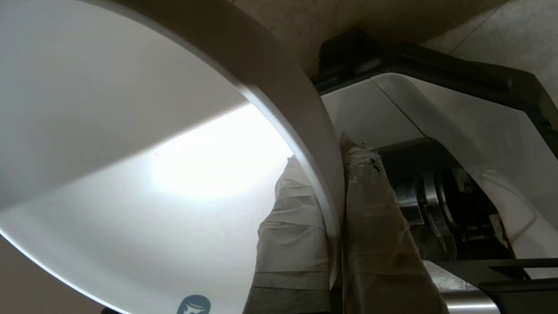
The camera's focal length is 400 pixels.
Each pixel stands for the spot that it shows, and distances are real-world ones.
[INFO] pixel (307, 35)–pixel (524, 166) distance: 0.409 m.
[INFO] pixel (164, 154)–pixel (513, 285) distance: 0.265 m.
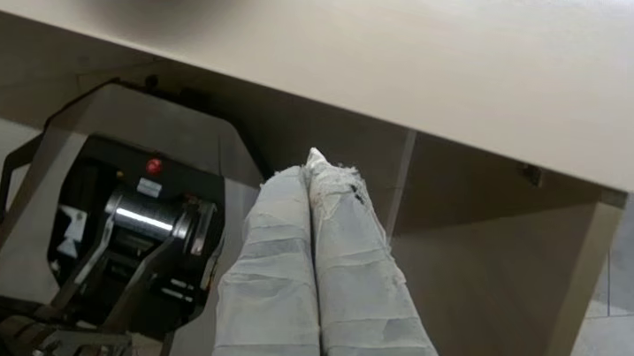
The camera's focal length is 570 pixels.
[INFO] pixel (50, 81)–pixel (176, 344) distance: 0.650 m.
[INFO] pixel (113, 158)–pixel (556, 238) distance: 0.877 m.
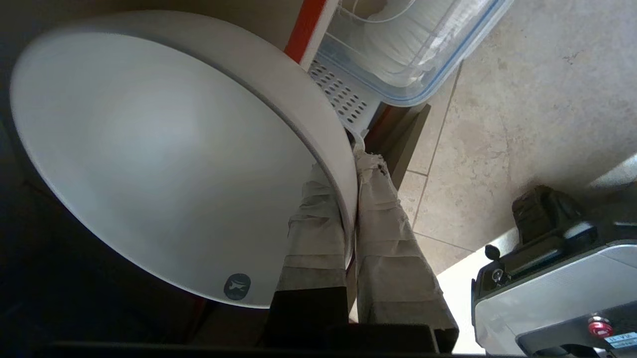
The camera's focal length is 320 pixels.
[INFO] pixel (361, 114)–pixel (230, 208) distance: 0.336 m.
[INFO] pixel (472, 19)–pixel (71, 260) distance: 0.587 m.
